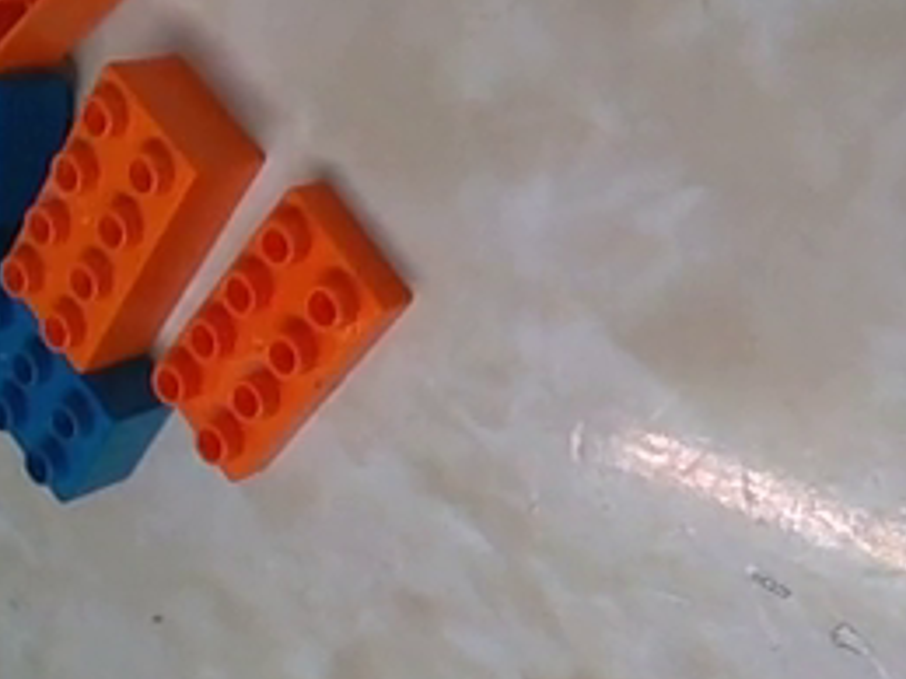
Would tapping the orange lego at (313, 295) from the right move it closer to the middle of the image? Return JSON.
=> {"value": "no"}
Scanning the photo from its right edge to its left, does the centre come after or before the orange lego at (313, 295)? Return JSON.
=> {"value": "before"}
